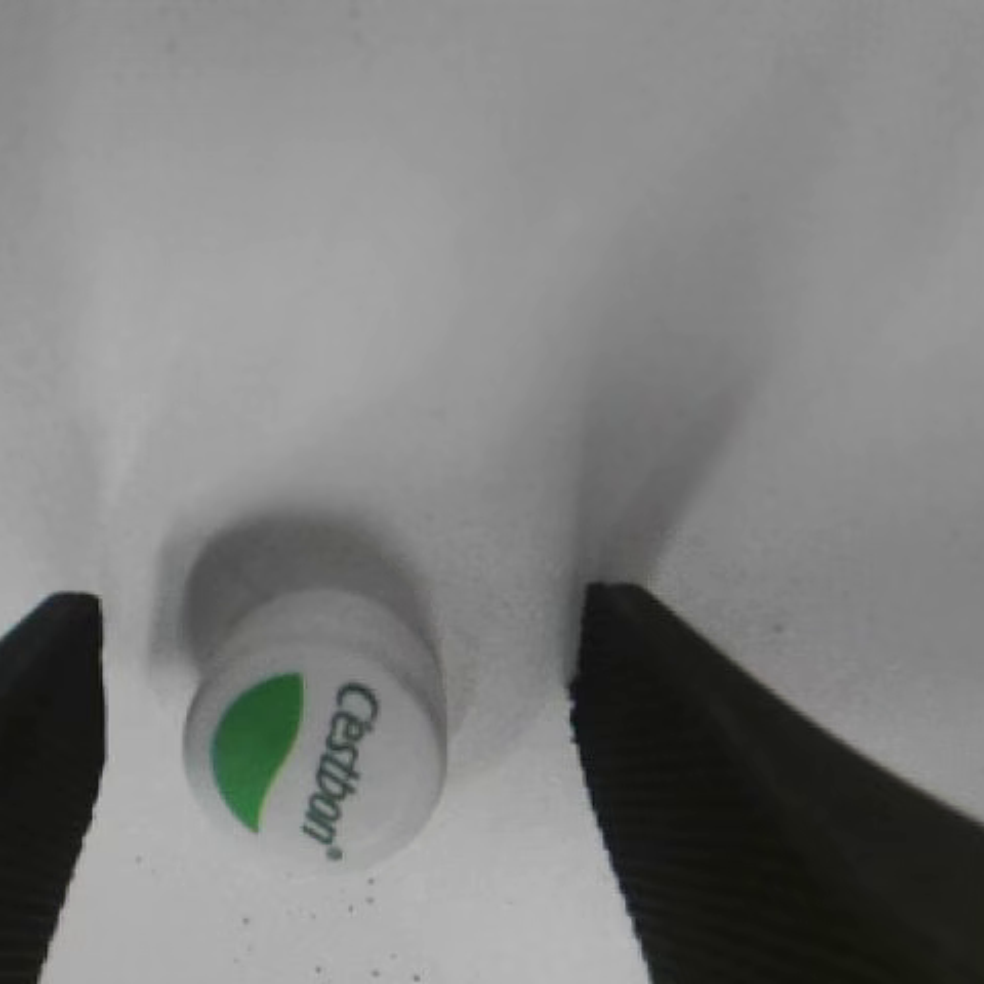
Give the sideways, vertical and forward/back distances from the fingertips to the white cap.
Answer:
Left: 3 millimeters, then down: 1 millimeter, then back: 11 millimeters.
